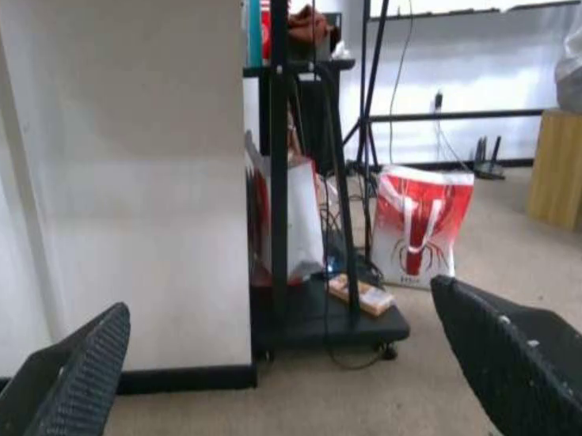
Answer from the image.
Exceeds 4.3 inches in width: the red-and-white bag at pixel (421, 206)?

Yes.

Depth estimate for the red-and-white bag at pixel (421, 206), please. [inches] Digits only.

49.4

